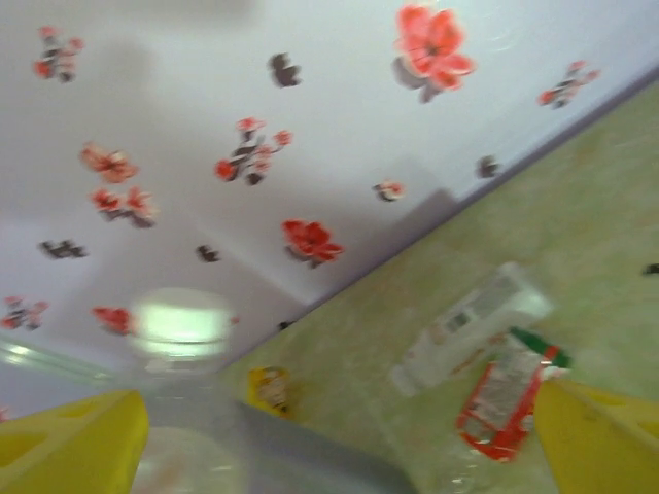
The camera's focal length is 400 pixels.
When the wrist drifts left in the image from above the small yellow-labelled bottle located at x=270, y=388, is it going toward or away from the pale-labelled bottle located at x=462, y=329? away from
Moving straight from the camera at a steady speed, which of the small yellow-labelled bottle located at x=270, y=388 or the pale-labelled bottle located at x=462, y=329 would be reached later? the small yellow-labelled bottle
If the small yellow-labelled bottle located at x=270, y=388 started tipping sideways toward the pale-labelled bottle located at x=462, y=329, which side of the small yellow-labelled bottle located at x=270, y=388, right or left as the camera sees it, would need a brace? right
